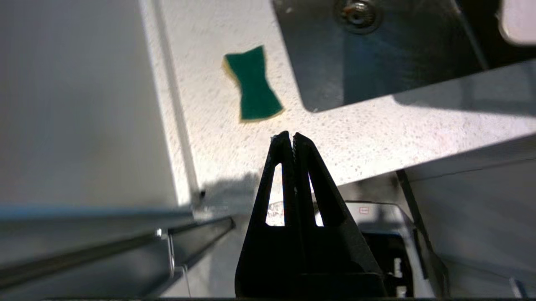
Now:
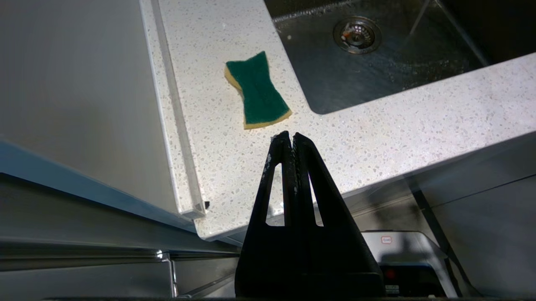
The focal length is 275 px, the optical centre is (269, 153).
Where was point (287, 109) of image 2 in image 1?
[281, 107]
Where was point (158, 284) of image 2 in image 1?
[157, 259]
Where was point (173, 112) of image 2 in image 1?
[172, 107]
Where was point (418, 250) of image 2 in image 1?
[391, 220]
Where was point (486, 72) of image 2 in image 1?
[471, 81]
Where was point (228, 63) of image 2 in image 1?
[226, 56]
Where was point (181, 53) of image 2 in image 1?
[179, 37]
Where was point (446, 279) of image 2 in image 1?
[412, 246]
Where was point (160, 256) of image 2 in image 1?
[159, 233]
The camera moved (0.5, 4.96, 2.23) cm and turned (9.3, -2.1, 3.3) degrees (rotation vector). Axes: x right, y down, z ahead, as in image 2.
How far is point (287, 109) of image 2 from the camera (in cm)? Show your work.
Match in image 1: (281, 107)
Lens distortion: small
With the camera's turn undone = (281, 107) rotated by (-9.3, 2.1, -3.3) degrees = (290, 151)
Shift in y = 151 − 109 = 42 px
Pixels from centre = 151 − 153 = -2 px
Depth = (focal length × move down − pixels from centre × move ahead) ÷ shift = (275 × 4.96 − (-2) × 2.23) ÷ 42 = (1364 − (-4.46)) ÷ 42 = 1368.46 ÷ 42 = 32.6 cm
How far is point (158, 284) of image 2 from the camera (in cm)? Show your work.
Match in image 1: (157, 259)
Lens distortion: small
With the camera's turn undone = (157, 259) rotated by (-9.3, 2.1, -3.3) degrees = (168, 319)
Shift in y = 319 − 284 = 35 px
Pixels from centre = 319 − 153 = 166 px
Depth = (focal length × move down − pixels from centre × move ahead) ÷ shift = (275 × 4.96 − 166 × 2.23) ÷ 35 = (1364 − 370.18) ÷ 35 = 993.82 ÷ 35 = 28.4 cm
